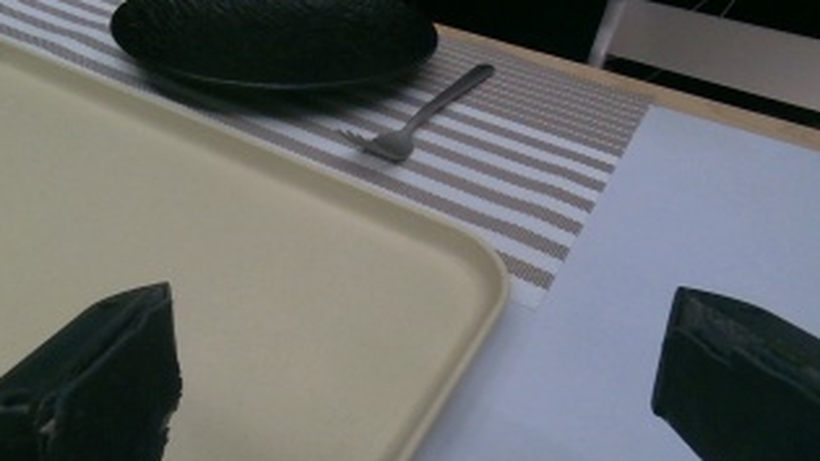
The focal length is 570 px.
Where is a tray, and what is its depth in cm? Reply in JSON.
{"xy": [24, 188], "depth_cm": 24.6}
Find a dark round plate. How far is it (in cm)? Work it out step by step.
Location: (285, 32)
Edges: (113, 33), (436, 33)
Apparent size = 436 − 113 = 323 px
Real size ≈ 20.2 cm
Depth = focal length × real size / apparent size = 570 × 20.2 / 323 = 35.6 cm
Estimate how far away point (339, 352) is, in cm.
19.3
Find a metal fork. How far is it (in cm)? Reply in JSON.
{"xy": [391, 147], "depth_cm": 29.5}
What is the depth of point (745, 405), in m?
0.073
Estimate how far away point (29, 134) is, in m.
0.279
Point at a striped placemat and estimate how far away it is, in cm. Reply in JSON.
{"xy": [506, 170], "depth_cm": 29.6}
